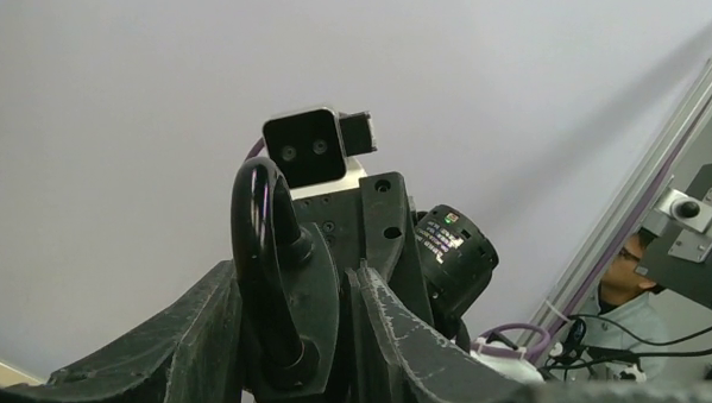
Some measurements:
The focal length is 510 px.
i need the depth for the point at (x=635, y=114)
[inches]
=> 28.0 in
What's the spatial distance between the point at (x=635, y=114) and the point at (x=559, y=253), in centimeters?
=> 21.4 cm
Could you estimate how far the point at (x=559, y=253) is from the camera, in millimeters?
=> 742 mm
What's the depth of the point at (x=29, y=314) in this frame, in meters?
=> 0.675 m
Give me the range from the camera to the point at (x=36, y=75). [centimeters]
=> 61.7 cm
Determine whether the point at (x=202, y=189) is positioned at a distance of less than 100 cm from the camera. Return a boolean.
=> true
